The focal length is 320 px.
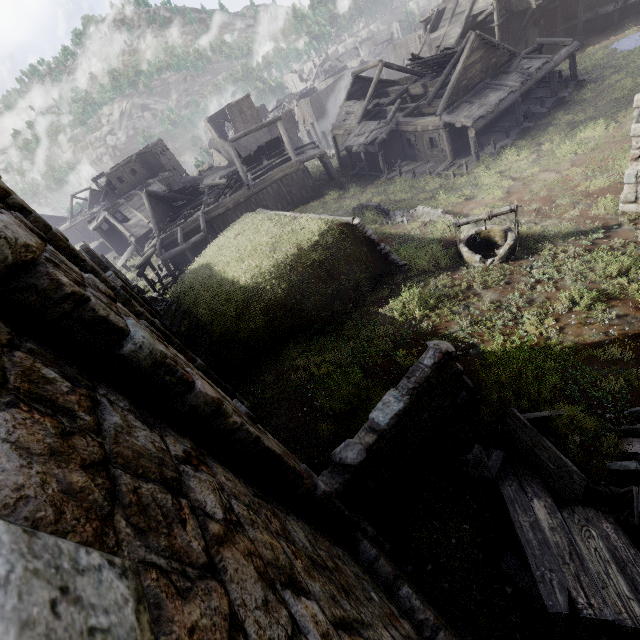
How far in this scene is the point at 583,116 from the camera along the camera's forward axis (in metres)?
20.2

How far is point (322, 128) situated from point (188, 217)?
43.1 m

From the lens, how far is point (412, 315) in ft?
36.7

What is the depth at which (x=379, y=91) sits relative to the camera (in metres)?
33.6

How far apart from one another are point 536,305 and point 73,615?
38.7 feet

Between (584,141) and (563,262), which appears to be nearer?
(563,262)

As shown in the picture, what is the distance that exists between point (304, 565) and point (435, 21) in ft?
159

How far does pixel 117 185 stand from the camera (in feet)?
155

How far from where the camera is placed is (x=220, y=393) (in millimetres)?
3758

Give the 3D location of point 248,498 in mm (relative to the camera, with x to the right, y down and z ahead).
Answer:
(-563, 1407, 2521)

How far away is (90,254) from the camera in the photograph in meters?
13.8

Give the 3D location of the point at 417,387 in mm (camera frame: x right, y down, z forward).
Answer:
(1892, 1310, 6211)

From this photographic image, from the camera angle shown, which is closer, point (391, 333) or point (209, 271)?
point (391, 333)

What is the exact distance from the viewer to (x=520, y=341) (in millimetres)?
8156

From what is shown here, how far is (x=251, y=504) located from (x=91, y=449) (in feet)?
4.84

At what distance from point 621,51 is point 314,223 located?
33.7 meters

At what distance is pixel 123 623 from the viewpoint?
720mm

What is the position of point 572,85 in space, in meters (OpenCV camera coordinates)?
(18.73, -17.39, 23.73)

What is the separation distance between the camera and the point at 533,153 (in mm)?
19672

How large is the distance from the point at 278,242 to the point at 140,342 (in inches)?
451

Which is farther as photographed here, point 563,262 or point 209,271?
point 209,271

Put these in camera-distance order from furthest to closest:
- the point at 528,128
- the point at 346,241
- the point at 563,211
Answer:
1. the point at 528,128
2. the point at 563,211
3. the point at 346,241

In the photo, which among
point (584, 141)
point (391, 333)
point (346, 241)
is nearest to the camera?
point (391, 333)
